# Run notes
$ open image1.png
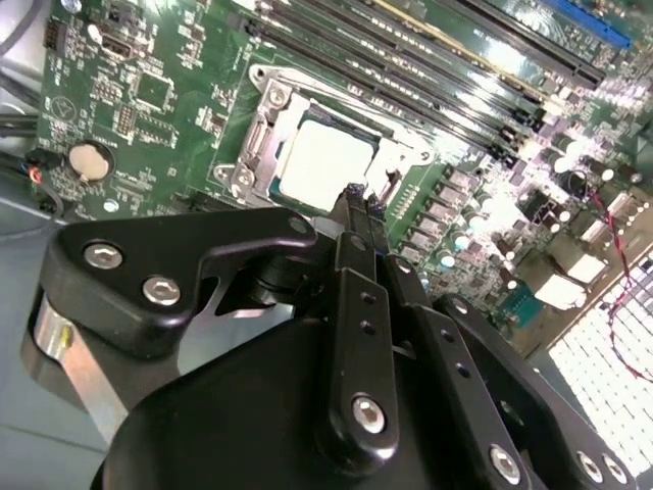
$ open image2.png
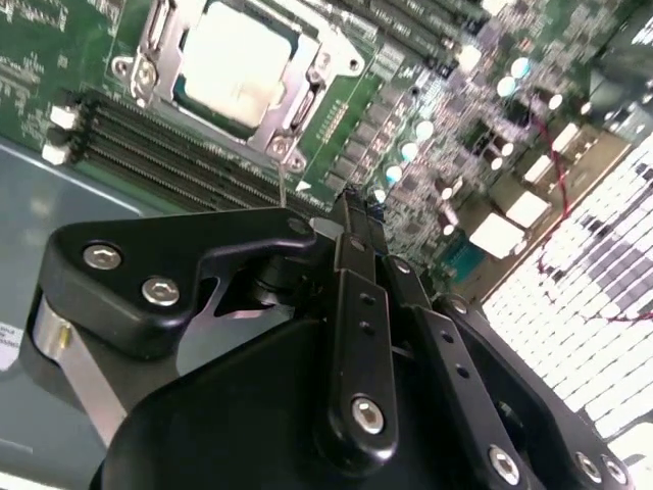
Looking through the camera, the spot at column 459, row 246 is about 23.3 cm away.
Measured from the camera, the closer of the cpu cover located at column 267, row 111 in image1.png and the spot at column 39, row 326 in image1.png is the spot at column 39, row 326 in image1.png.
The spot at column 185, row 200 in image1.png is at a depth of 21.7 cm.
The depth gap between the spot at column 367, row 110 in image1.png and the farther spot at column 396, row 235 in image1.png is 3.8 cm.
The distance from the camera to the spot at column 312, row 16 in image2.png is 17.7 cm.
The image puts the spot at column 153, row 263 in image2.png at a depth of 7.6 cm.
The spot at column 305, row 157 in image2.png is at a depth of 21.1 cm.
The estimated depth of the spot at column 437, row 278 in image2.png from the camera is 24.3 cm.
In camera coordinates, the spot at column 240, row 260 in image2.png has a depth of 9.6 cm.
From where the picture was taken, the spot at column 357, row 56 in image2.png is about 18.5 cm away.
